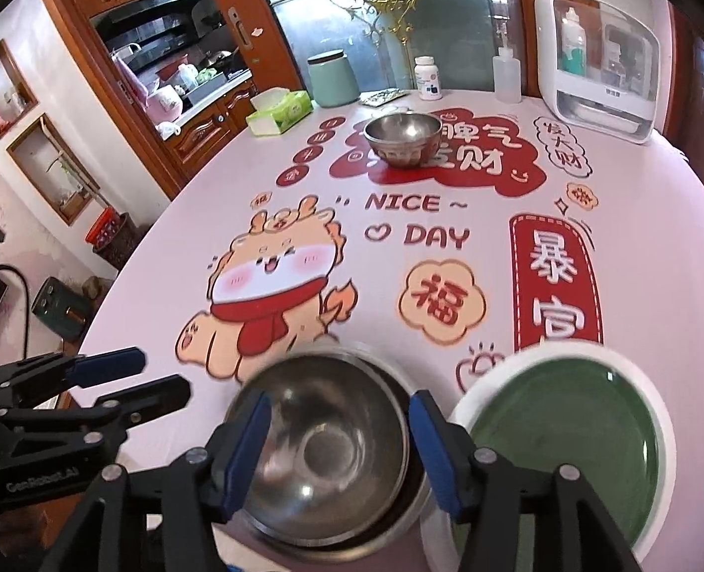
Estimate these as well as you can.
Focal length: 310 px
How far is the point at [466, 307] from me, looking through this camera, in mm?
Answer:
261 millimeters
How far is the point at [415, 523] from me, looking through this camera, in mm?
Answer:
164 millimeters
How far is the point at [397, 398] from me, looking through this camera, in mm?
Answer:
164 millimeters
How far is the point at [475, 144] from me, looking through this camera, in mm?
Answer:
422 millimeters
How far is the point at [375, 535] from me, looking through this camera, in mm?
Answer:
128 millimeters
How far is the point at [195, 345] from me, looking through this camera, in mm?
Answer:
310 millimeters
